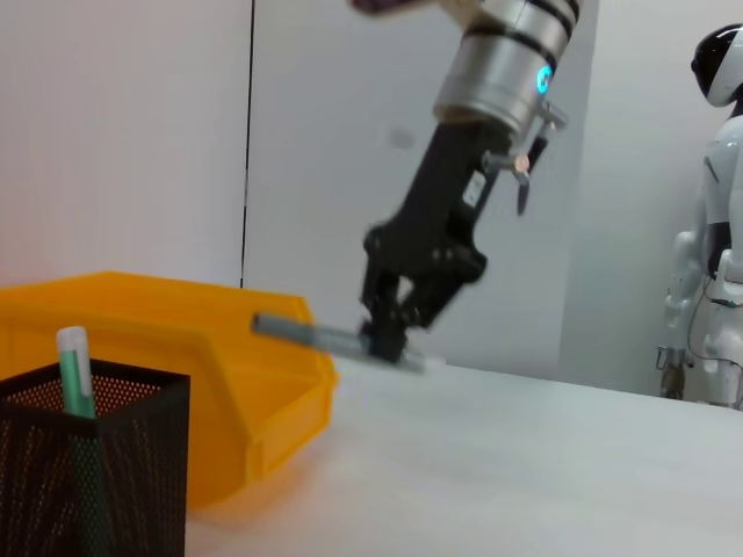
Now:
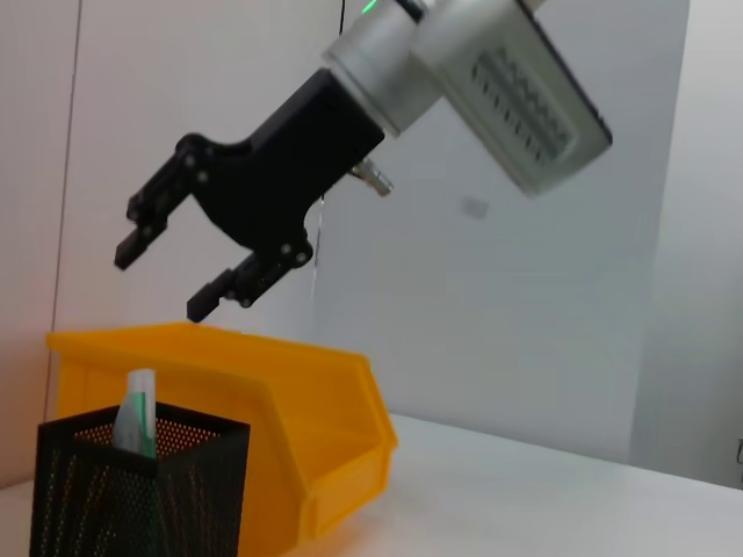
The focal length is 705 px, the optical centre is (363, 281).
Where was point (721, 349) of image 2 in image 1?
[640, 264]
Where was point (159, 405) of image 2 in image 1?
[93, 362]
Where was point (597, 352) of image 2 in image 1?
[525, 276]
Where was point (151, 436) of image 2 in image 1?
[87, 394]
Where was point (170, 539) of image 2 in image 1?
[116, 495]
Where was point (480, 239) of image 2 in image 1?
[409, 171]
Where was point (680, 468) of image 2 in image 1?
[604, 377]
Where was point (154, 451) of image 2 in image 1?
[93, 409]
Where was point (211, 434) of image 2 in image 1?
[150, 388]
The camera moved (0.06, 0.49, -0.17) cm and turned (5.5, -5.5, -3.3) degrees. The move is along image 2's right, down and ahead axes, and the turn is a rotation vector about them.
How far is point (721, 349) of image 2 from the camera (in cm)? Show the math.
Same point in image 1: (640, 264)
Lens distortion: small
Corrected for the turn = (640, 264) rotated by (-5.5, 5.5, 3.3) degrees = (721, 351)
Disparity in y = 351 - 349 = 2 px, too small to triangulate
Depth by eye ≈ 212.2 cm
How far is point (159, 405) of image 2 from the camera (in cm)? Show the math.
Same point in image 1: (93, 362)
Lens distortion: small
Corrected for the turn = (93, 362) rotated by (-5.5, 5.5, 3.3) degrees = (159, 414)
Disparity in y = 414 - 405 = 9 px, too small to triangulate
Depth by eye ≈ 38.7 cm
